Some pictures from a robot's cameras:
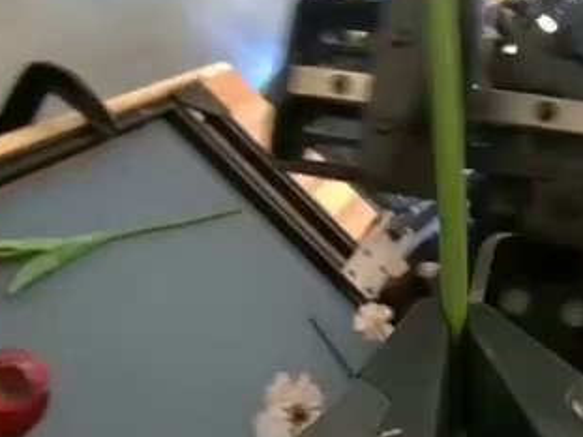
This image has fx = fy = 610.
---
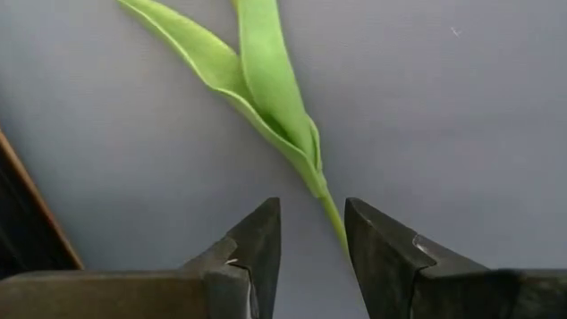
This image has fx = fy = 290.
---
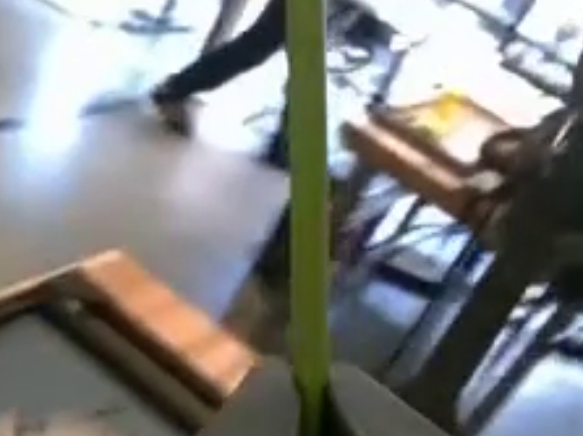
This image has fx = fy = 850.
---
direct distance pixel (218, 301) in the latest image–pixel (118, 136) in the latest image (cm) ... 103.9
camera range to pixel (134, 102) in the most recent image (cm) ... 379.7
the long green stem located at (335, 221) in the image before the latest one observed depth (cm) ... 13.4
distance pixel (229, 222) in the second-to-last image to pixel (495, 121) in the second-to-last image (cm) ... 12.9
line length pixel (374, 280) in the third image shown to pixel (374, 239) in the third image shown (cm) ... 18.4
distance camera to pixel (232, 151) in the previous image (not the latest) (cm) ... 12.6
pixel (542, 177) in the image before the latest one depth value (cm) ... 13.4
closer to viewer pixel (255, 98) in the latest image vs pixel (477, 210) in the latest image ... pixel (477, 210) in the latest image
